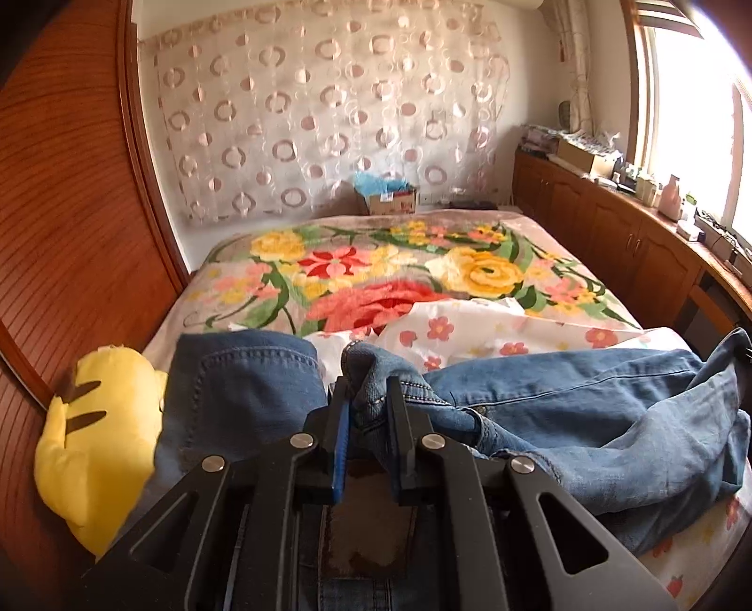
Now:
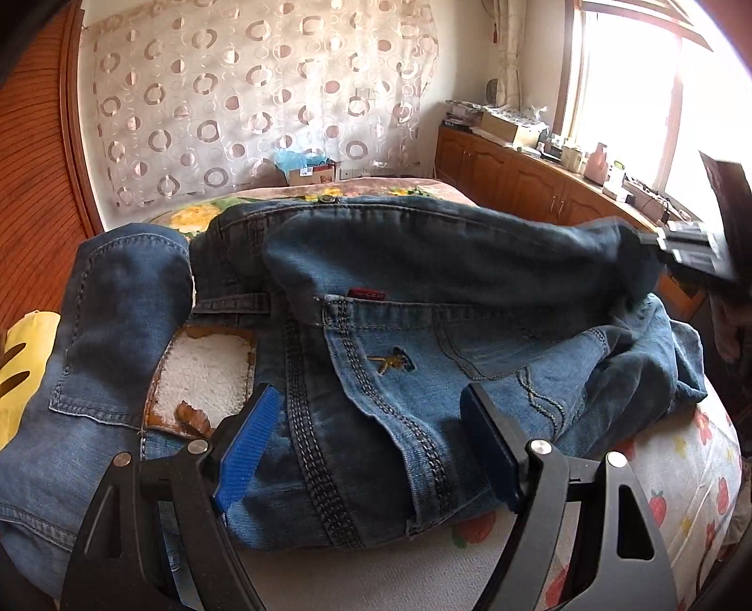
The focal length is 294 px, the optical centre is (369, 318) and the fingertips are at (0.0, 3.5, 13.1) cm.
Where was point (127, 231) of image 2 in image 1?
[248, 339]
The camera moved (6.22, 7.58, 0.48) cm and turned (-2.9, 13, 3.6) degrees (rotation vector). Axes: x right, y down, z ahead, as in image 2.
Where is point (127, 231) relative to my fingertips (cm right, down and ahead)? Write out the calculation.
In image 1: (248, 339)
Lens distortion: too large to triangulate
Depth by eye ≈ 15.7 cm
Right of the camera ≈ -18.2 cm
Down from the camera ≈ -6.6 cm
From the fingertips = (right, down, depth) - fingertips = (-18.2, -6.6, 15.7) - (0.0, 3.5, 13.1) = (-18.2, -10.1, 2.6) cm
Would closing now pinch that exact spot? no
